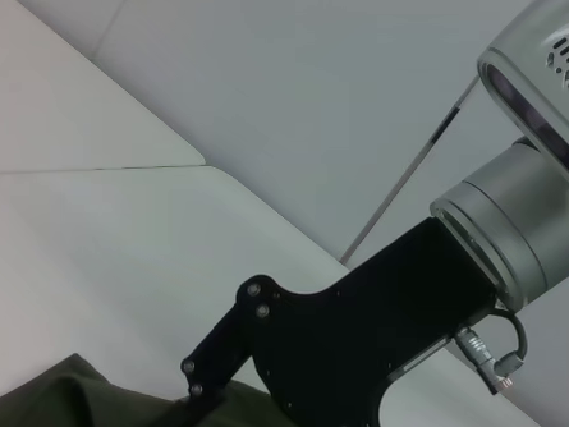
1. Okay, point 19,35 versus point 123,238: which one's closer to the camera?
point 123,238
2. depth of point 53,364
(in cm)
38.9 centimetres
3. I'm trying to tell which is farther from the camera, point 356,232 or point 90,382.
point 356,232
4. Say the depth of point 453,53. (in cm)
74.5 centimetres
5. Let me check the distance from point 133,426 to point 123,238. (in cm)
23.7 centimetres
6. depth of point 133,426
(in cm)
33.1 centimetres
